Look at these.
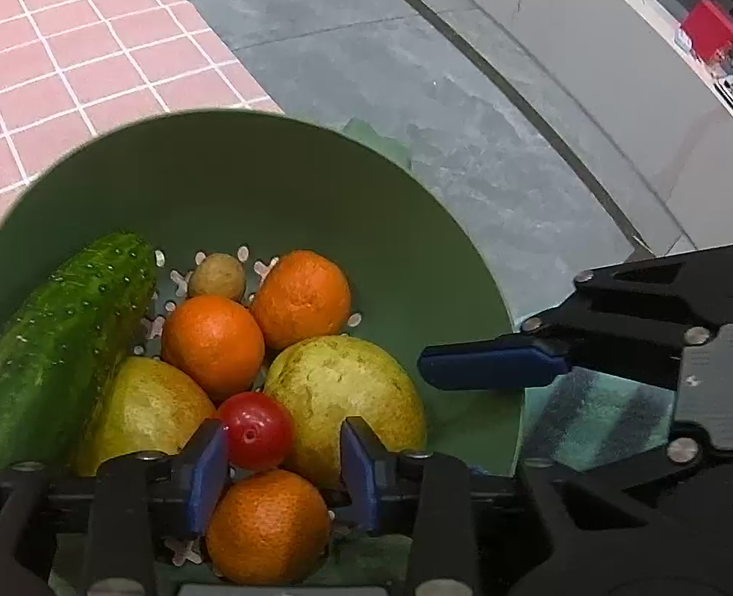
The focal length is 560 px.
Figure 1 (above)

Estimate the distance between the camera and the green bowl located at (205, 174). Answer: around 8.8in
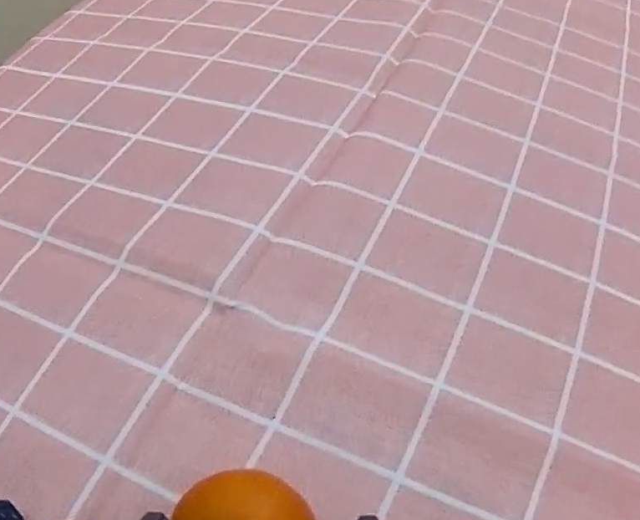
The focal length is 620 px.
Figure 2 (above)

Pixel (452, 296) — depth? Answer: around 9.5in
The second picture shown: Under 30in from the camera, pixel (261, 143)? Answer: yes
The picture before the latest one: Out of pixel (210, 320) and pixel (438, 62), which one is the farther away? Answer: pixel (438, 62)
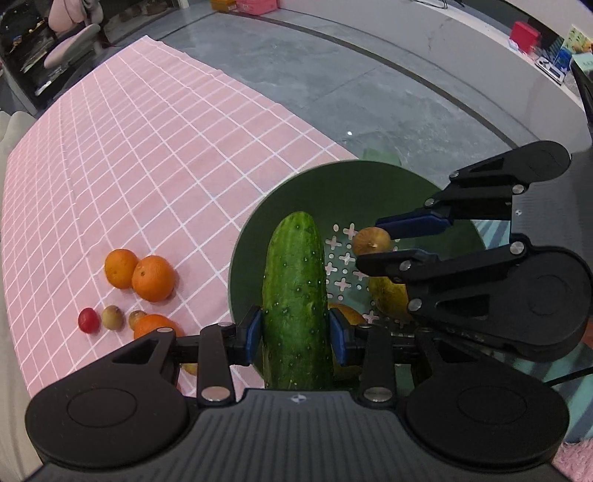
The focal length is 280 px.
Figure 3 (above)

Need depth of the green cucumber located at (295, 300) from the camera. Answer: around 5.4in
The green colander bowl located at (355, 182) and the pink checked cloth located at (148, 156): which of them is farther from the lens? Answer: the pink checked cloth
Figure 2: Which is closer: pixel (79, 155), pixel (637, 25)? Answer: pixel (79, 155)
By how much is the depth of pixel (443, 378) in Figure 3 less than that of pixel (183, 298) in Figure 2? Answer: 7.1in
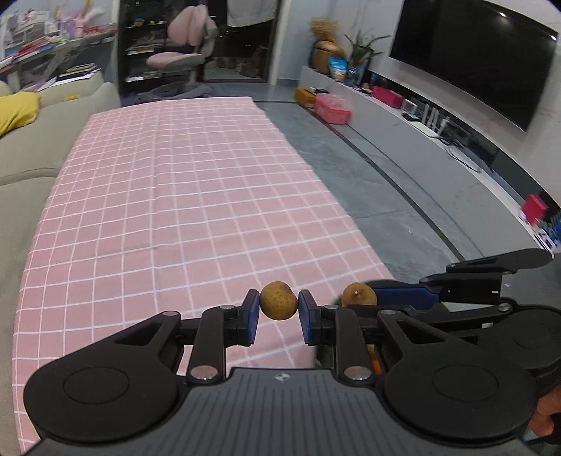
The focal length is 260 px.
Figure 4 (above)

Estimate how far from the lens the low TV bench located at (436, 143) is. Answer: around 50.2in
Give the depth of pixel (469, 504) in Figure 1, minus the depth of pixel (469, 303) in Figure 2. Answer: -6.1in
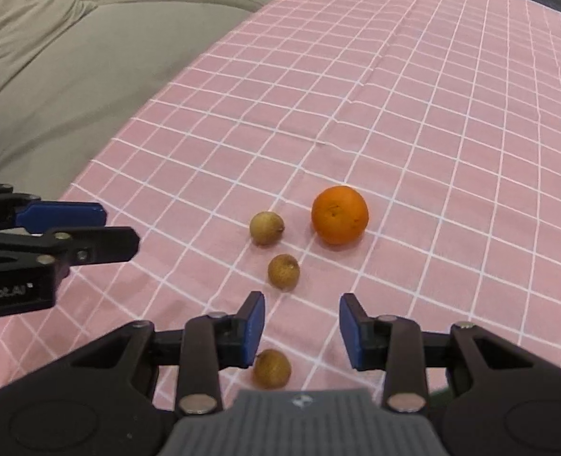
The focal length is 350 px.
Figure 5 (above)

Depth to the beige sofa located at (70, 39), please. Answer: around 25.0in
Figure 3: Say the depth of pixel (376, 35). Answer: around 44.0in
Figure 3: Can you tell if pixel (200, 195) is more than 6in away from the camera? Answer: yes
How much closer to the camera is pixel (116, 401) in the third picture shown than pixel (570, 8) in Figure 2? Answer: 14.3in
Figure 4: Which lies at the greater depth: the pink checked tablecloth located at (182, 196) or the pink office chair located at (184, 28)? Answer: the pink office chair
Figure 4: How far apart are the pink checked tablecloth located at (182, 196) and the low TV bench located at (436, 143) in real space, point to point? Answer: around 56.6in
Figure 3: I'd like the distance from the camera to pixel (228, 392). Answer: around 2.4in
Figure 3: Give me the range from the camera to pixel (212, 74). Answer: around 16.3in
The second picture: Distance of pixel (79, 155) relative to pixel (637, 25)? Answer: around 15.4in
